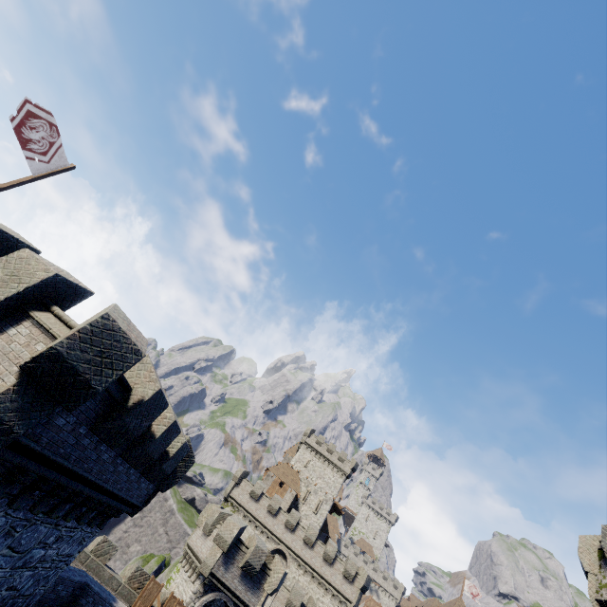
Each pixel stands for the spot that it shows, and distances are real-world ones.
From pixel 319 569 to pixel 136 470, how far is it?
39.1m

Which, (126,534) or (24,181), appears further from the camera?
(126,534)

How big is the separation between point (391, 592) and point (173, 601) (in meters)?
87.3

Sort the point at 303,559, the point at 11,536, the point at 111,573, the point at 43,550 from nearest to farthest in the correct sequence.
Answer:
the point at 11,536 → the point at 43,550 → the point at 111,573 → the point at 303,559

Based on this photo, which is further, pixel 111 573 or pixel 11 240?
pixel 111 573

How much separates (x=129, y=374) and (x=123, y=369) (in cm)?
216

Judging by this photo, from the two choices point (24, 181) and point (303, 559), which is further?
point (303, 559)

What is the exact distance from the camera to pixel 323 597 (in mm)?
36781

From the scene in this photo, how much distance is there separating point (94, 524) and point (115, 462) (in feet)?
12.9

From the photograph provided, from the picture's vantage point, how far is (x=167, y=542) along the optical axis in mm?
65375

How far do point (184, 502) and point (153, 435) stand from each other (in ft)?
274

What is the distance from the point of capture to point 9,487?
7.18 m

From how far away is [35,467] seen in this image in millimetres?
6984

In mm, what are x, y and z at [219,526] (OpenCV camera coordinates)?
(-6810, 18122, 24625)

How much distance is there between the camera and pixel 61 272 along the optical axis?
25.6 feet

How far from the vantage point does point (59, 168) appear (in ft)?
41.3

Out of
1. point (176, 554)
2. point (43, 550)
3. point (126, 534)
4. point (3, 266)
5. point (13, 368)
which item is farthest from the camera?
point (126, 534)

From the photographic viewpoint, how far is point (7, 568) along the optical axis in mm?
8641

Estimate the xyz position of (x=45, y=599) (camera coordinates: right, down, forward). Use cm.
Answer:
(-1172, 1344, 1377)

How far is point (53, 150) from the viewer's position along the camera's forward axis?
12.0 meters

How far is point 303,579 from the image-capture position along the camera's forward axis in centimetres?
3759

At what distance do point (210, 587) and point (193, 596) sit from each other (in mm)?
1207

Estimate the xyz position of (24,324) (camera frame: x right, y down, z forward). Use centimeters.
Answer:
(-636, 49, 691)
